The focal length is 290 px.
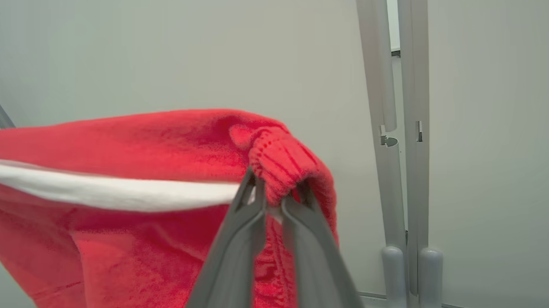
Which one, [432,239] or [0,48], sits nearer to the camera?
[432,239]

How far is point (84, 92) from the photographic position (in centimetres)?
61.0

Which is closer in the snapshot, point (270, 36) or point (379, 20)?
point (379, 20)

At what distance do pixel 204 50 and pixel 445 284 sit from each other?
624mm

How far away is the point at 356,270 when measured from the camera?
0.628m

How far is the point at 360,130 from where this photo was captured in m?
0.467

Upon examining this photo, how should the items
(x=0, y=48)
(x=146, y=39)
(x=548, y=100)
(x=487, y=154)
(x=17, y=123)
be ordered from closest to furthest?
(x=548, y=100) < (x=487, y=154) < (x=146, y=39) < (x=0, y=48) < (x=17, y=123)

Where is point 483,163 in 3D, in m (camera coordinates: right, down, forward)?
(0.307, 0.014, 0.435)

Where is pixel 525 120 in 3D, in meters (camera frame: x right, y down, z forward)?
(0.332, -0.045, 0.387)

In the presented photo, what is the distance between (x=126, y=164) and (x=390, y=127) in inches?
15.63

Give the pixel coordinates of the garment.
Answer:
(133,226)

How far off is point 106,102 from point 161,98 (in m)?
0.150

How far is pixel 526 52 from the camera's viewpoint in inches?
13.71

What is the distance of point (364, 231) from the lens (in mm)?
570

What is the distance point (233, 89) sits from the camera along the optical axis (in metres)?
0.497

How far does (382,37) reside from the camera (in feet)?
1.285

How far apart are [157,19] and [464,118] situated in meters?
0.497

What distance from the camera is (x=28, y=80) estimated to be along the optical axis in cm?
64.5
